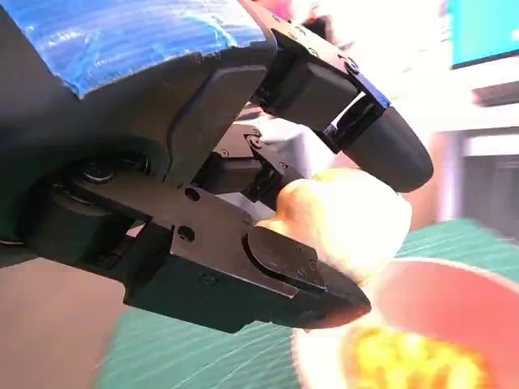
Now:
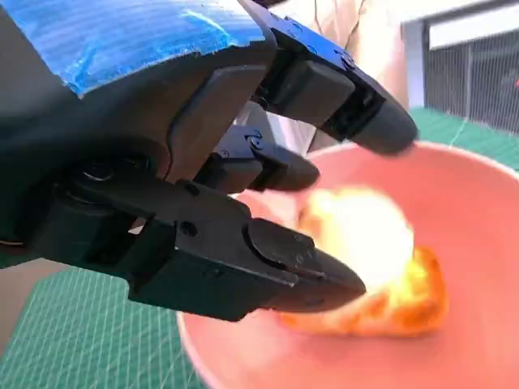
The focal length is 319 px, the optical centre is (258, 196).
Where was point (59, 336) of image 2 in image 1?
[144, 369]
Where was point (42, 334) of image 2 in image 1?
[128, 363]
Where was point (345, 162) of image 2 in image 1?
[408, 270]
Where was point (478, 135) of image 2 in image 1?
[511, 258]
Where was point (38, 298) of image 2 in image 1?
[120, 330]
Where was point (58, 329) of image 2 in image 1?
[143, 362]
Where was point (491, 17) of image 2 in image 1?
out of view
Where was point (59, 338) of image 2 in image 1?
[144, 370]
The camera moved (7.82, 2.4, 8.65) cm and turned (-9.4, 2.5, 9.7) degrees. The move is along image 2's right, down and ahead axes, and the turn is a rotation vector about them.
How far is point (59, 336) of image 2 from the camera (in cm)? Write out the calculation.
In image 1: (144, 369)
Lens distortion: small
Corrected for the turn = (144, 369) rotated by (9.4, -2.5, -9.7) degrees = (162, 325)
Shift in x = 162 - 59 = 103 px
Pixels from centre = 162 - 258 = -96 px
Depth = (focal length × move right - pixels from centre × move ahead) / shift = (319 × 7.82 - (-96) × 8.65) / 103 = (2494.58 - (-830.4)) / 103 = 3324.98 / 103 = 32.3 cm
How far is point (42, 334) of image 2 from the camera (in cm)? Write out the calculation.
In image 1: (128, 363)
Lens distortion: small
Corrected for the turn = (128, 363) rotated by (9.4, -2.5, -9.7) degrees = (146, 322)
Shift in x = 146 - 42 = 104 px
Pixels from centre = 146 - 258 = -112 px
Depth = (focal length × move right - pixels from centre × move ahead) / shift = (319 × 7.82 - (-112) × 8.65) / 104 = (2494.58 - (-968.8)) / 104 = 3463.38 / 104 = 33.3 cm
